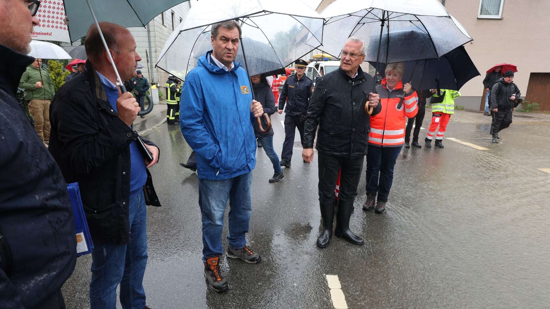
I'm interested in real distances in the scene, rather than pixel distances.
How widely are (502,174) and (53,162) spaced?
24.0ft

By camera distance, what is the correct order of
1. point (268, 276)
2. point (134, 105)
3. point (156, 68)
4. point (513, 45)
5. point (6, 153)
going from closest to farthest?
1. point (6, 153)
2. point (134, 105)
3. point (268, 276)
4. point (513, 45)
5. point (156, 68)

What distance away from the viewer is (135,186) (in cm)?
199

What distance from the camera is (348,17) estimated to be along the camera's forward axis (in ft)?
14.0

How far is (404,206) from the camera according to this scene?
4.68 metres

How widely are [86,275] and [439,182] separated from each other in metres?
5.46

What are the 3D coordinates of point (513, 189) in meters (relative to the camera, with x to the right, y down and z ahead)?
(3.97, 0.59, 5.42)

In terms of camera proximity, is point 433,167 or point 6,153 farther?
point 433,167

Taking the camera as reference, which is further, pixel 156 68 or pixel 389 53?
pixel 156 68

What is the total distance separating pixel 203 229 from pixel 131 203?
870 mm

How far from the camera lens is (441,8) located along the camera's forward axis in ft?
10.4

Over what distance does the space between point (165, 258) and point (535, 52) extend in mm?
19560

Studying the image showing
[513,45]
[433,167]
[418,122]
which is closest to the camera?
[433,167]

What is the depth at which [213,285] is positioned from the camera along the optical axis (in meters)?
2.73

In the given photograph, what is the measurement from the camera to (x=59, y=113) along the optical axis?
1.59 metres

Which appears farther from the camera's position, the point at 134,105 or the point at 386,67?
the point at 386,67

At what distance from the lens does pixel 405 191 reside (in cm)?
531

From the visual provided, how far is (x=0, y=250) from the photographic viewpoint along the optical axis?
35.8 inches

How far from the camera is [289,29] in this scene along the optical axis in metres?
3.66

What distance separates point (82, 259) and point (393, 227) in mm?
3468

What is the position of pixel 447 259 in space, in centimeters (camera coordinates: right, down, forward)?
(175, 107, 330)

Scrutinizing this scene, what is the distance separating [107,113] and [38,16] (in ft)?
3.59

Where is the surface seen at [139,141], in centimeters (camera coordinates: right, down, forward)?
(-81, -8, 194)
